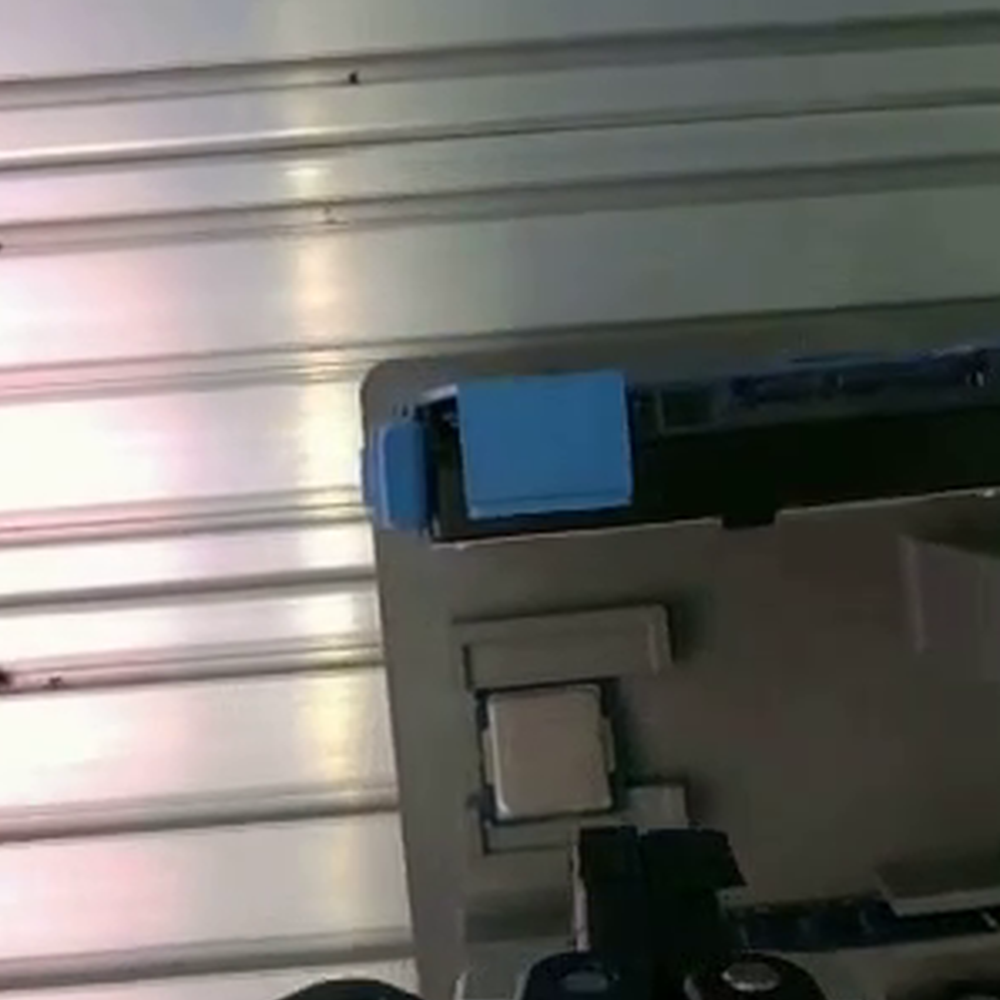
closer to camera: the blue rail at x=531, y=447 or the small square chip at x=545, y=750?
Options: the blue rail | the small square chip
the blue rail
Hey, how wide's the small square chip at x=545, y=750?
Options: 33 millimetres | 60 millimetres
33 millimetres
